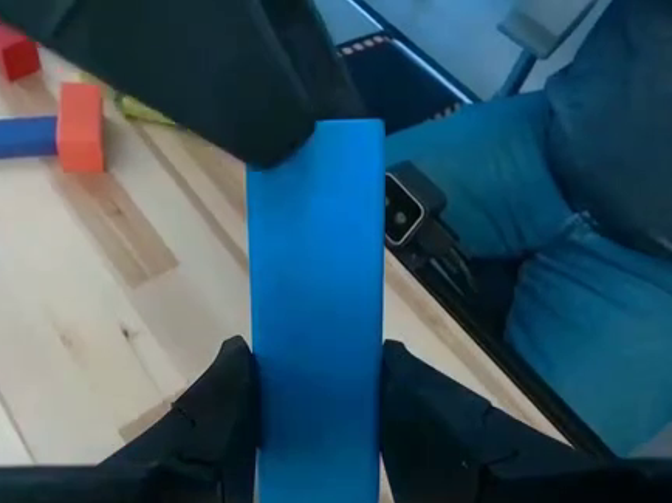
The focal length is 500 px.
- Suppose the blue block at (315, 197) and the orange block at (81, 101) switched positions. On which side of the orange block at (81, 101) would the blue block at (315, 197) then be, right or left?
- left
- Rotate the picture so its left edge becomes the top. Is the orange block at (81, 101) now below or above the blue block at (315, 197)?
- above
